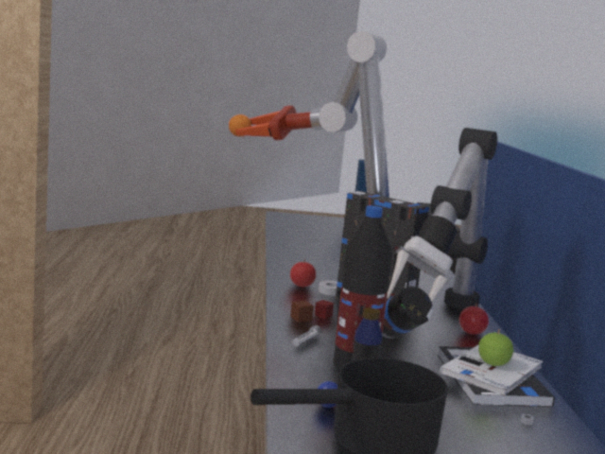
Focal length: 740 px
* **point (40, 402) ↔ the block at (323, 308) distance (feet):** 4
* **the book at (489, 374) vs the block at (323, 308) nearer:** book
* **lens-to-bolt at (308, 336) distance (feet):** 5
